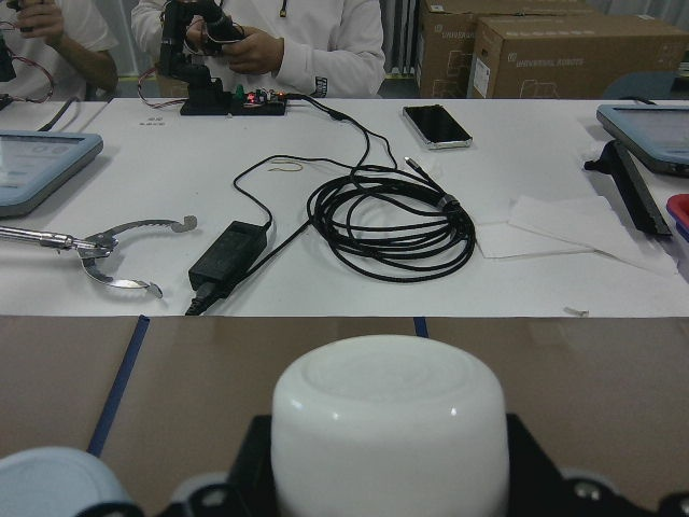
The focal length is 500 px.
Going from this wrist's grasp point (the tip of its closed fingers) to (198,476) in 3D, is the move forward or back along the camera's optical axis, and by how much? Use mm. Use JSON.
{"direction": "forward", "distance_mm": 167}

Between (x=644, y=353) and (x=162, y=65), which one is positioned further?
(x=162, y=65)

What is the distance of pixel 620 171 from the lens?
72.9 cm

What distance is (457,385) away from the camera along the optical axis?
0.119 metres

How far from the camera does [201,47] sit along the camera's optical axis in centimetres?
104.4

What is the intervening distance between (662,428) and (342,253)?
1.240 ft

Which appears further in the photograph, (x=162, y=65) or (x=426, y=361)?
(x=162, y=65)

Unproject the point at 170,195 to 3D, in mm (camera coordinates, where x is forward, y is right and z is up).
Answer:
(730, -257, 92)

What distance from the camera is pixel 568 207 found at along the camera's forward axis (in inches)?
27.80

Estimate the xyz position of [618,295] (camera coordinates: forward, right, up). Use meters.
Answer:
(0.570, 0.310, -0.042)

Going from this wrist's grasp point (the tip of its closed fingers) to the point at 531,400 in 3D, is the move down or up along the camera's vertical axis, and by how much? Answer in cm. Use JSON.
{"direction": "down", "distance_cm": 4.8}

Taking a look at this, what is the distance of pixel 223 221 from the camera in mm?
680

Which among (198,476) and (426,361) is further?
(198,476)

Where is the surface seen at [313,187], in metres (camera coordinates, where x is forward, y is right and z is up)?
(0.751, -0.049, 0.106)

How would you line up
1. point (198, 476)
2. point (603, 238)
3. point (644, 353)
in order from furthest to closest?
point (603, 238), point (644, 353), point (198, 476)

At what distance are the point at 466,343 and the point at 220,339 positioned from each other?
0.205m

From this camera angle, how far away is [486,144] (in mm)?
858

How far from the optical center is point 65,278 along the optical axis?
23.10 inches

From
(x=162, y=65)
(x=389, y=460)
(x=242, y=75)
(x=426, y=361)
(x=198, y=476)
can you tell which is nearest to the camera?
(x=389, y=460)

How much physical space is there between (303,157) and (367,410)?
74.9 cm

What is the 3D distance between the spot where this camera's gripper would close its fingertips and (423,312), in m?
0.397

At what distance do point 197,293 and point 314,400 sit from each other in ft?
1.486

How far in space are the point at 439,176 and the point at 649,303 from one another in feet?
1.121

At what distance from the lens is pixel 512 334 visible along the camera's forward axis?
423 mm

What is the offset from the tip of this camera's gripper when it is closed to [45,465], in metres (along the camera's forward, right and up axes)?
(0.004, -0.111, -0.011)

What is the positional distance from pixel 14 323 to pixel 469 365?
1.439ft

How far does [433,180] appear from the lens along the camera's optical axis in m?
0.730
